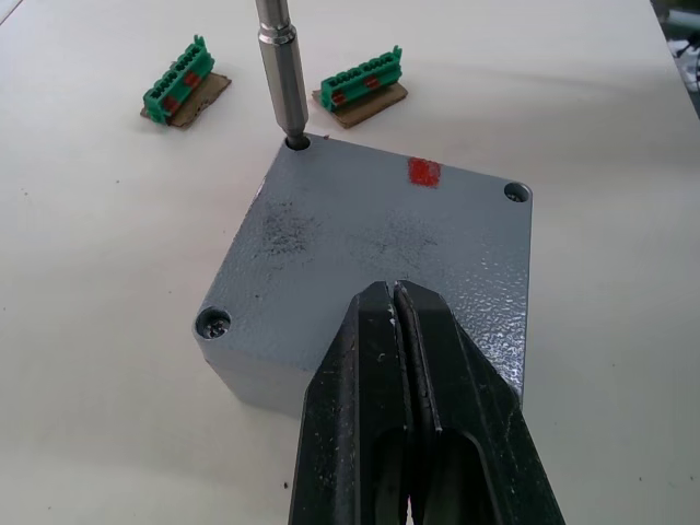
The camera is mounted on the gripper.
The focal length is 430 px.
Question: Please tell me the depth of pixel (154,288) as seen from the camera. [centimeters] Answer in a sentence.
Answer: In this image, the depth of pixel (154,288) is roughly 15.2 cm.

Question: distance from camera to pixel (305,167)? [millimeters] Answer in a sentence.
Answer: Pixel (305,167) has a depth from the camera of 120 mm.

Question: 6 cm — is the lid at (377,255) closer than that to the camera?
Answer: no

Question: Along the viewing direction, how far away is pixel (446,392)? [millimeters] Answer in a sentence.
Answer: Measured from the camera, pixel (446,392) is 63 mm away.

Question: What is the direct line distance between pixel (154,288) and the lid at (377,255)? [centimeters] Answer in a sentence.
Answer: The segment joining pixel (154,288) and the lid at (377,255) has a length of 8.9 cm.

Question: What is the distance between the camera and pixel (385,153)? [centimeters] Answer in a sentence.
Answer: From the viewpoint of this photo, pixel (385,153) is 12.5 cm away.

